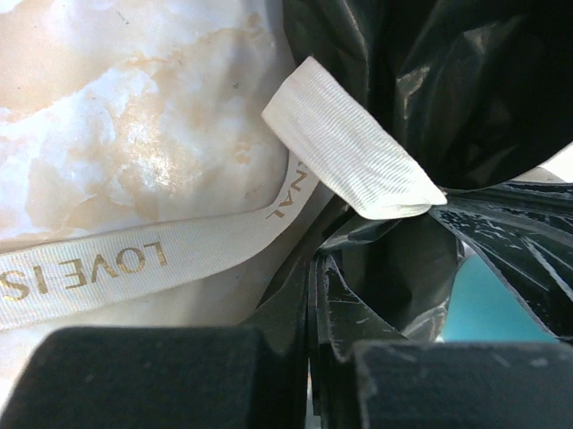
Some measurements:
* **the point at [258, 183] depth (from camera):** 6.8 inches
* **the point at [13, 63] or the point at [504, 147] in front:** The point at [13, 63]
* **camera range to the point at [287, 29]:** 6.1 inches
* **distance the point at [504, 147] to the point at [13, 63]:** 6.2 inches
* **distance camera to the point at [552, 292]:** 5.6 inches
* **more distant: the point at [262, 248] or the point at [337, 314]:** The point at [262, 248]
